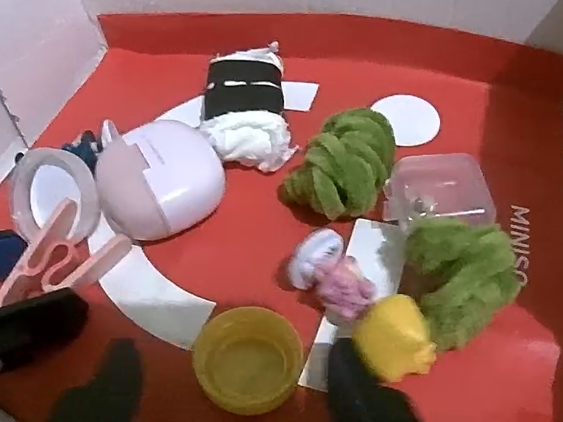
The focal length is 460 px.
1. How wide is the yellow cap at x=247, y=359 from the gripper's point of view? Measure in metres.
0.031m
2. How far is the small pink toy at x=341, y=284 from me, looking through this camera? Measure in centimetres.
12.5cm
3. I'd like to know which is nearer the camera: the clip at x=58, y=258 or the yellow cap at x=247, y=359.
the yellow cap
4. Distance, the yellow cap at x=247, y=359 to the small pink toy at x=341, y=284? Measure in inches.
1.3in
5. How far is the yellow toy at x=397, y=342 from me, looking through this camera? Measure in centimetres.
10.9cm
